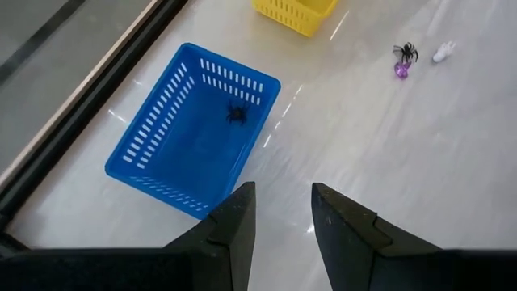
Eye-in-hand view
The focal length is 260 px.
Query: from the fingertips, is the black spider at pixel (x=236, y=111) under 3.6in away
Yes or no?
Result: No
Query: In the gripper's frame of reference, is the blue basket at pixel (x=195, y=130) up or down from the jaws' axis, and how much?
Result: Down: 1.1in
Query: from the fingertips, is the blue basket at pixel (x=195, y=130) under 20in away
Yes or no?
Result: Yes
